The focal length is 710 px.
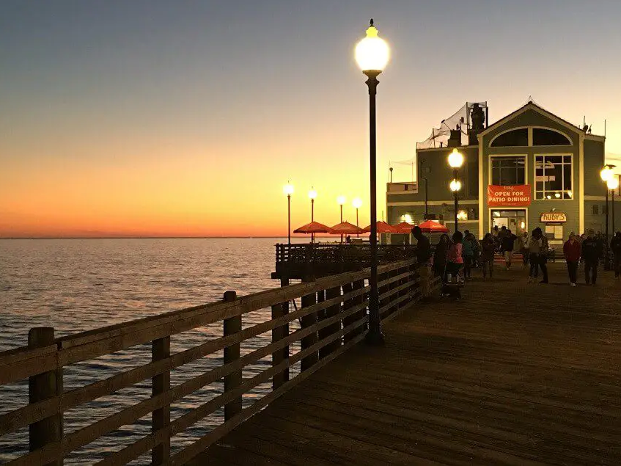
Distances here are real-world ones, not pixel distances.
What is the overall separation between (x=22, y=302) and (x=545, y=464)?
4771 cm

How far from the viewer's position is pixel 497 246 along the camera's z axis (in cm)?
4188

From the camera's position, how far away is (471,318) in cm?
1423

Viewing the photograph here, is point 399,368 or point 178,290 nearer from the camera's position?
point 399,368

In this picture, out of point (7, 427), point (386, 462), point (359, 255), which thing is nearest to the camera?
point (7, 427)

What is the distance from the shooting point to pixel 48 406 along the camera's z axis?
377cm

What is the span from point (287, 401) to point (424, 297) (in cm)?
1171

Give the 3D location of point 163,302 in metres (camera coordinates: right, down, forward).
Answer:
(-9.44, 4.48, 45.78)

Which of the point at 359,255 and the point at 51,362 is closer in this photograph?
the point at 51,362

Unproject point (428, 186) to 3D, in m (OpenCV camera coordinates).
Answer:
(9.07, -3.61, 54.69)

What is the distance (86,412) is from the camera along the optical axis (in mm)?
16372

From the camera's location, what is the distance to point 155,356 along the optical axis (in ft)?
16.3

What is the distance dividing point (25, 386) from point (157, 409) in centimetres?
1646

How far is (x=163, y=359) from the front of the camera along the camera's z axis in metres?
4.99

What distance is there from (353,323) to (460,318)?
426 cm

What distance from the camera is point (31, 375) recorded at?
368cm

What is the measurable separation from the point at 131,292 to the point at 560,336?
47884mm

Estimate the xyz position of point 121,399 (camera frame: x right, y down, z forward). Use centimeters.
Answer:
(-457, 402, 1717)

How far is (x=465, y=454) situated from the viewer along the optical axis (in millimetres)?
5458

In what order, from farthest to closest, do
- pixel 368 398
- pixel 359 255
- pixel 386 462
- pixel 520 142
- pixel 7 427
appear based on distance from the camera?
pixel 520 142, pixel 359 255, pixel 368 398, pixel 386 462, pixel 7 427

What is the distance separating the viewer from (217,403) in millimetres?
5882

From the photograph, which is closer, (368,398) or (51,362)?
(51,362)

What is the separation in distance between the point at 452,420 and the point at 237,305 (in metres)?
2.20
